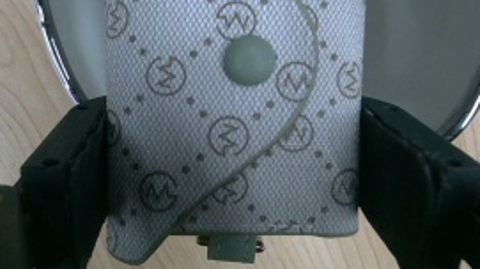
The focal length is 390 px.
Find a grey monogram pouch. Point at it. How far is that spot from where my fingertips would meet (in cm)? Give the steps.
Where the fingertips would meet: pixel (230, 119), depth ~ 11.2 cm
Grey monogram pouch: pixel (232, 62), depth ~ 7.6 cm
Ahead = object depth - fingertip depth = 7.6 - 11.2 = -3.6 cm
Right of the fingertips ~ -0.2 cm
Down from the fingertips ~ -1.3 cm
Straight-line distance = sqrt(ahead**2 + right**2 + down**2) = sqrt((-3.6)**2 + (-0.2)**2 + (-1.3)**2) = 3.8 cm
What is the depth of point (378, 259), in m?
0.24
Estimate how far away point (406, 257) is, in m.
0.07
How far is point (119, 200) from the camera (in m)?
0.08
